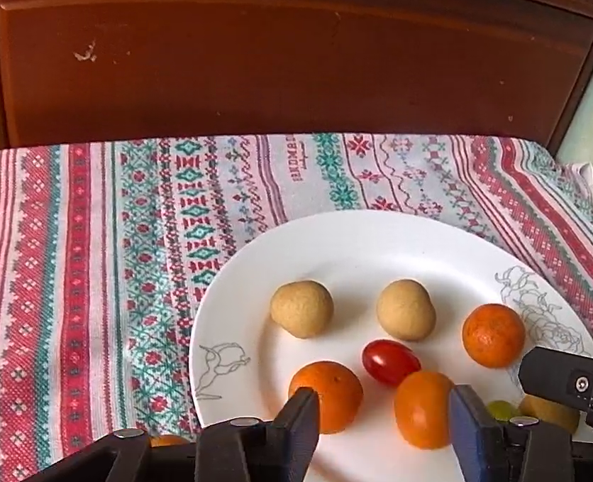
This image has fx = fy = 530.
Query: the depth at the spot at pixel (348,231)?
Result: 29.2 centimetres
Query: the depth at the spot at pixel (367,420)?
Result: 21.4 centimetres
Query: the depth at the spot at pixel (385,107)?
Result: 36.7 centimetres
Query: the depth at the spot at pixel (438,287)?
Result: 27.9 centimetres
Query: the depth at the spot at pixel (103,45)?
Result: 29.7 centimetres
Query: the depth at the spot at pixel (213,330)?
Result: 22.8 centimetres
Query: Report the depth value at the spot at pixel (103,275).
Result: 26.0 centimetres
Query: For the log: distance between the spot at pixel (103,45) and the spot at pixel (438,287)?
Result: 24.7 centimetres
